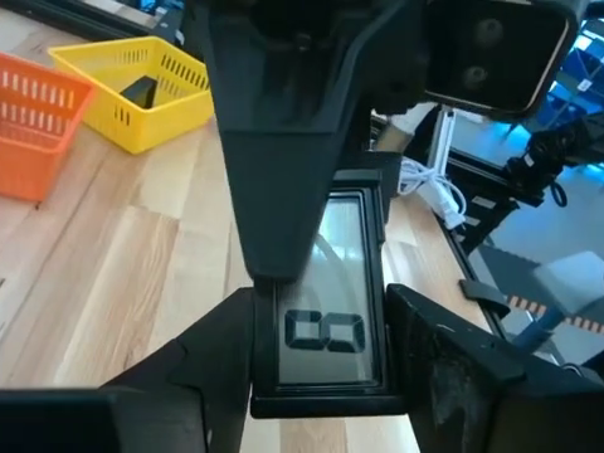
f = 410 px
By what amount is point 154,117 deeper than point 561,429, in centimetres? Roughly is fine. 31 centimetres
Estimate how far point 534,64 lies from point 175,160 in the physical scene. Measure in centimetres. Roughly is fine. 33 centimetres
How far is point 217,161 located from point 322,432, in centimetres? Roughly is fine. 29 centimetres
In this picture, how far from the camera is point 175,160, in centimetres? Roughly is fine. 40 centimetres
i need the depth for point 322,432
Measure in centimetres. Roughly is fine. 26 centimetres
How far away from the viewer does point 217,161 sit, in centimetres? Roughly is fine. 43 centimetres
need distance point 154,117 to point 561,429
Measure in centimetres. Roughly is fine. 37 centimetres
